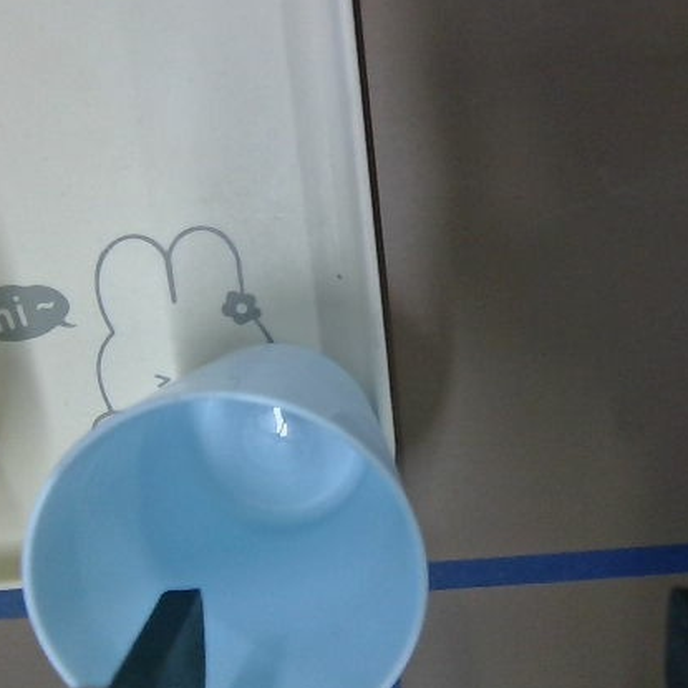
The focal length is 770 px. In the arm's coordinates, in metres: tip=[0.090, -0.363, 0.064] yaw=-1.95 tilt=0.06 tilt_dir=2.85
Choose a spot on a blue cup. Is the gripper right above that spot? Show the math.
Blue cup: at (244, 484)
Where the gripper would land: (424, 476)
Offset right in the image ≈ -0.054 m
Offset up in the image ≈ -0.001 m
Image right, in the arm's axes = (cos(yaw), sin(yaw)) = (cos(-1.95), sin(-1.95)) = (-0.370, -0.929)
Image up, in the arm's axes = (-sin(yaw), cos(yaw)) = (0.929, -0.370)
Move = offset right × image right + offset up × image up = -0.054 × (-0.370, -0.929) + (-0.001) × (0.929, -0.370) = (0.019, 0.051) m
Target = tip + move = (0.090, -0.363) + (0.019, 0.051) = (0.109, -0.312) m
Distance to move = √(0.019² + 0.051²) = 0.054 m
Lined up (within 0.02 m)? 0.054 ≥ 0.02, so no
